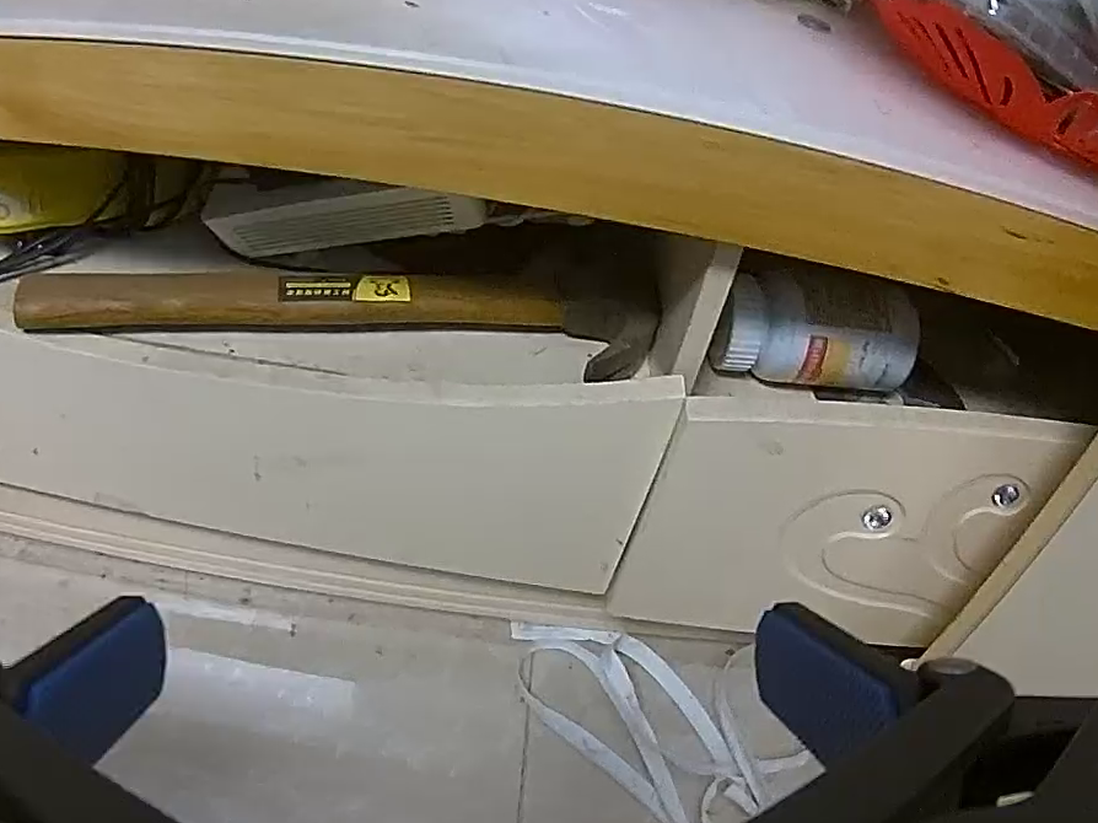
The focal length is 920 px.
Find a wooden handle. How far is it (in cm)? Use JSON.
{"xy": [229, 299], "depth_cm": 42.3}
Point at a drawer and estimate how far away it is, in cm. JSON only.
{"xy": [495, 482], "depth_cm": 44.2}
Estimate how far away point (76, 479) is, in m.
0.480
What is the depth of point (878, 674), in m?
0.093
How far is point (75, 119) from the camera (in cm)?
33.1
